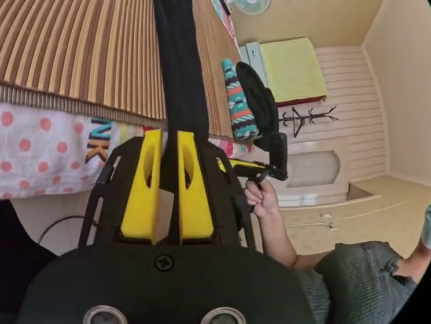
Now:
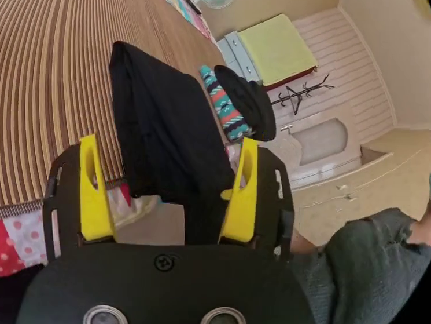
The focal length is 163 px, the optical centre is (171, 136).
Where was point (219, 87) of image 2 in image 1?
[237, 83]
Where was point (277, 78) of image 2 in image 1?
[285, 97]
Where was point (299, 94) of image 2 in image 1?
[302, 118]
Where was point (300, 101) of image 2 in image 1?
[302, 125]
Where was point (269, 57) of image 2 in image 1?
[283, 75]
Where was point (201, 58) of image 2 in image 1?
[224, 53]
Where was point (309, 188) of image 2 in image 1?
[292, 209]
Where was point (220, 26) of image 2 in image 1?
[244, 33]
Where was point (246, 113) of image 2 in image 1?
[258, 114]
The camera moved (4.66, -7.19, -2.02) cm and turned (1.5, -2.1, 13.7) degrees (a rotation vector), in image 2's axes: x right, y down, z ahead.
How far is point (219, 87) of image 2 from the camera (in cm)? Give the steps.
In image 1: (237, 83)
Lens distortion: too large to triangulate
Depth: about 71.2 cm
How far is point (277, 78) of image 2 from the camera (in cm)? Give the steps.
In image 1: (285, 97)
Lens distortion: too large to triangulate
Depth: about 210.3 cm
